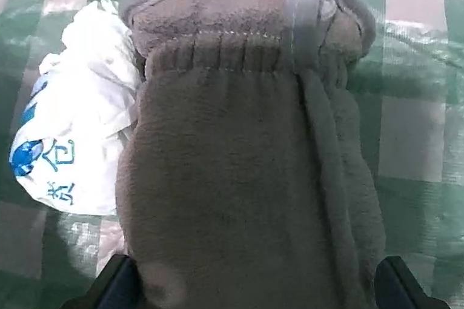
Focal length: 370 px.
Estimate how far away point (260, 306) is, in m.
0.109
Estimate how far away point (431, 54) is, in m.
0.151
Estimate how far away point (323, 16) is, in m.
0.109
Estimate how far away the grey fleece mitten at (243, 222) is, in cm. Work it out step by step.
Real size ~ 8.4 cm
Edges: (123, 233), (380, 210)
Size in pixels = sqrt((380 - 123)**2 + (233 - 210)**2) = 258 px
Distance from the camera = focal length * real size / size in pixels = 370 * 8.4 / 258 = 12.0 cm
